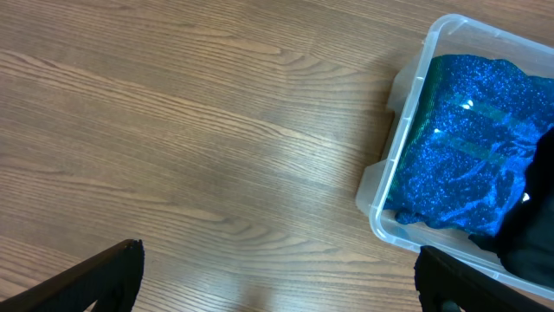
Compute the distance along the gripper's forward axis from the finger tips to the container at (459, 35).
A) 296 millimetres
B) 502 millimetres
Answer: A
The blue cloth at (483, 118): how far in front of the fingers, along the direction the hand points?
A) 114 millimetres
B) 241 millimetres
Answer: B
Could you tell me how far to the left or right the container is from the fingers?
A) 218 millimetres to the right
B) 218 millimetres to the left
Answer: A
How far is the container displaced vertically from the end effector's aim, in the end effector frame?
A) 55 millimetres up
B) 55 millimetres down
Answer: A
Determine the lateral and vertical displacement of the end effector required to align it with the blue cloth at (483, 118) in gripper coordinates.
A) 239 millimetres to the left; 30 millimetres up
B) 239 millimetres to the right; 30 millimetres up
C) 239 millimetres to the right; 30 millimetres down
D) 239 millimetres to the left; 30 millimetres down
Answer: C
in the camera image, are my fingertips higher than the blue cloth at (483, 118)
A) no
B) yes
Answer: A
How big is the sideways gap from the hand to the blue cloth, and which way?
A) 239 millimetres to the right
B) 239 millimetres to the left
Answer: A
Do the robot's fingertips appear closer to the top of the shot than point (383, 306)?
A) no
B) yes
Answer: B
